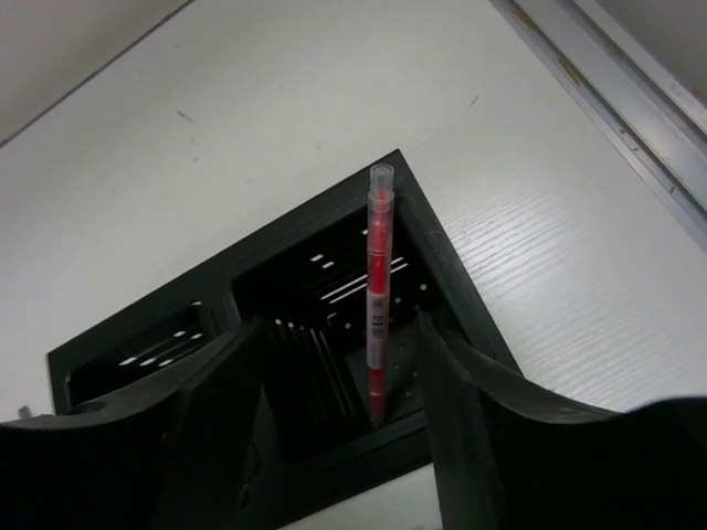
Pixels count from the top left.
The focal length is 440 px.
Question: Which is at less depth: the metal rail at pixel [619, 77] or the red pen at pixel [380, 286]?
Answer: the red pen

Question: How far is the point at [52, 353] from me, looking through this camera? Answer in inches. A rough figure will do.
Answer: 8 inches.

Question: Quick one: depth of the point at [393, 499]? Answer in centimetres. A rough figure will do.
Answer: Roughly 26 centimetres.

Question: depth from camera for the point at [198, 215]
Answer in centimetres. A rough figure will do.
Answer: 36 centimetres.

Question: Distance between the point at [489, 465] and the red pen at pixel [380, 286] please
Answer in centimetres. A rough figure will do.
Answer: Close to 9 centimetres.

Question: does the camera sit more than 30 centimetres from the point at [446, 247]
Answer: No

